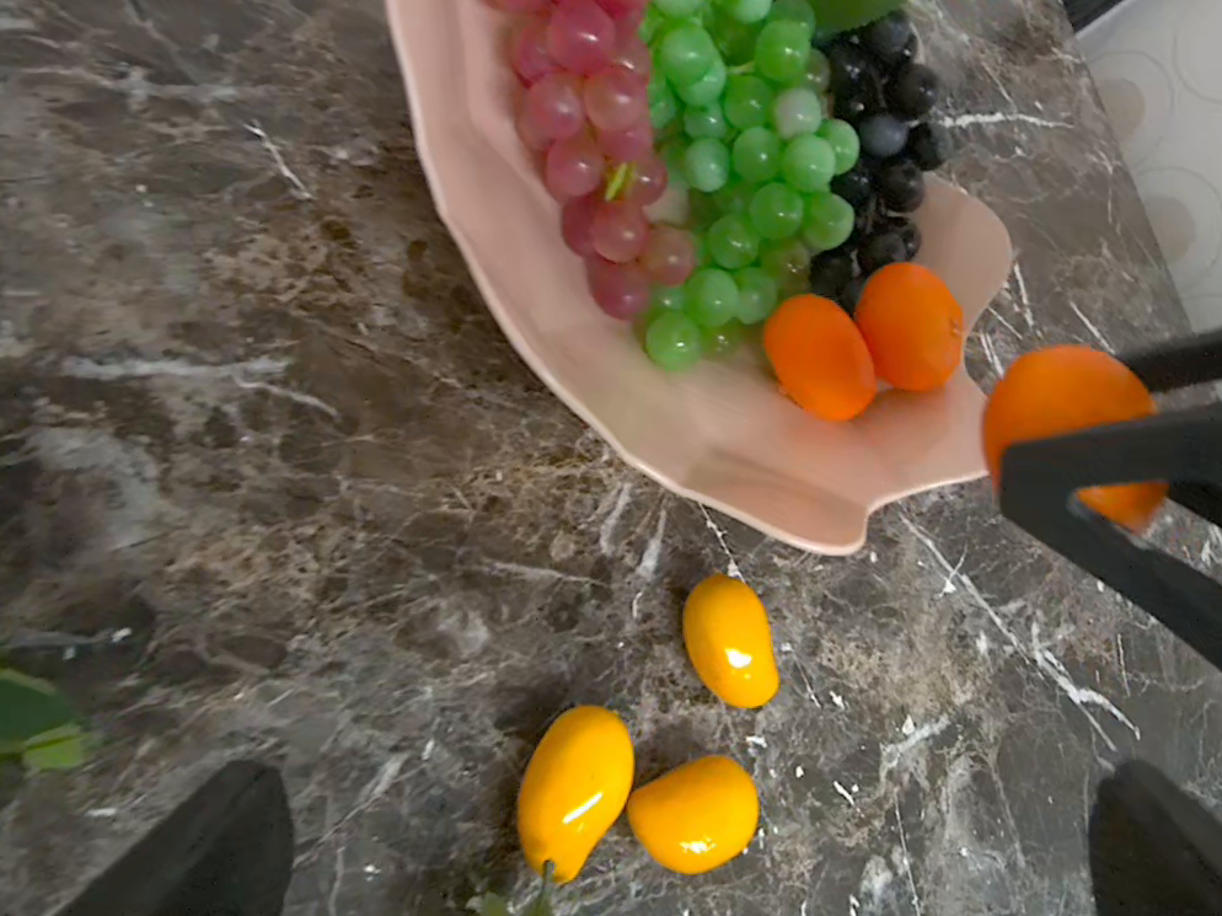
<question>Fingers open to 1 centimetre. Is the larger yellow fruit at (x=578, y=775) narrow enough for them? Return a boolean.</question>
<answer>False</answer>
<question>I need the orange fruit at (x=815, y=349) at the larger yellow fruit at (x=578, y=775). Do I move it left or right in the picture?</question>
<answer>Left</answer>
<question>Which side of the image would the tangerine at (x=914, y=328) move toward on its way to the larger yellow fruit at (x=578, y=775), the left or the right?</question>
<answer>Left</answer>
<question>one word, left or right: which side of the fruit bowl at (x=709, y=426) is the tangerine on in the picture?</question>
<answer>Right</answer>
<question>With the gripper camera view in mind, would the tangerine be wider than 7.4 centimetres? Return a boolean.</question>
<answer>False</answer>
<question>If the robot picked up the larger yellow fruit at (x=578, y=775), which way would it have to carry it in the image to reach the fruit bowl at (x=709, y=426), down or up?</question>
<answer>Up</answer>
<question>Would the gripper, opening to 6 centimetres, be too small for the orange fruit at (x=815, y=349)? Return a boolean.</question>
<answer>False</answer>
